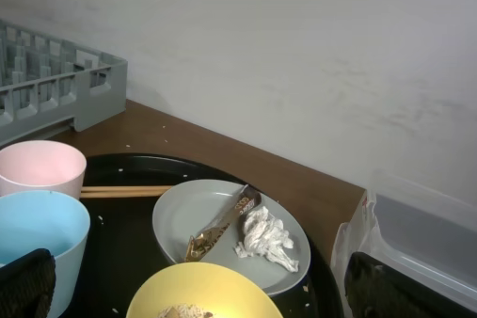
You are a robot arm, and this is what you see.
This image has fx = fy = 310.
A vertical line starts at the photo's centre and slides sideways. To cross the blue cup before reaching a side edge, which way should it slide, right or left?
left
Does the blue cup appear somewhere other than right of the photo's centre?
yes
